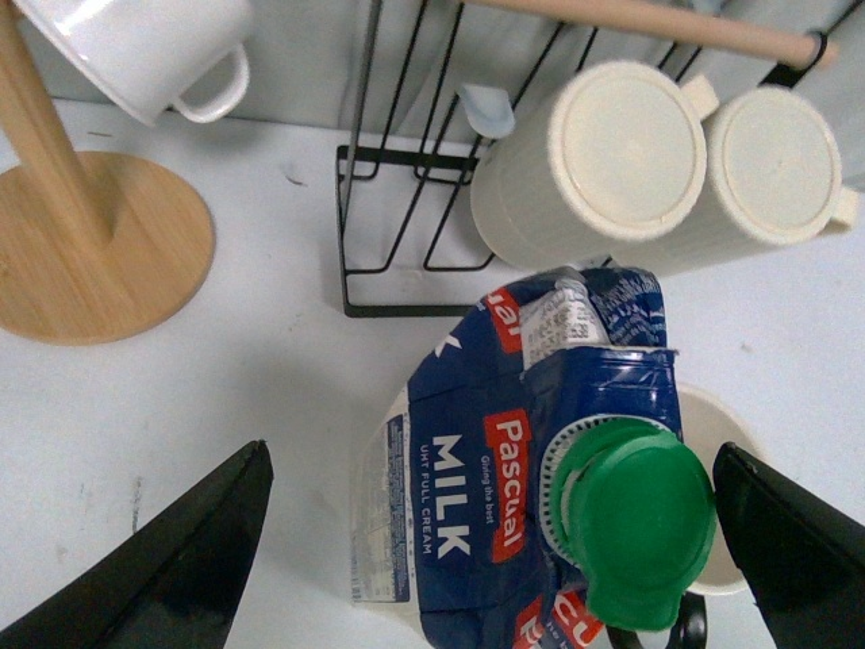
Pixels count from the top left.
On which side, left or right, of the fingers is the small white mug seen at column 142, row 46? left
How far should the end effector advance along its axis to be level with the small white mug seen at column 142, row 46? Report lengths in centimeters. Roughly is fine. 15cm
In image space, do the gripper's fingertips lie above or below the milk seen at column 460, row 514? above
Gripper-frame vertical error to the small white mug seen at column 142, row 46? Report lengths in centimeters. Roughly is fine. up 6cm
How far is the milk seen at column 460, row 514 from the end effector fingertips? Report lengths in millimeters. 43mm
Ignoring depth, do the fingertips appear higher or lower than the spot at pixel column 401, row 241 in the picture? lower
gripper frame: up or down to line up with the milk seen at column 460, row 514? down
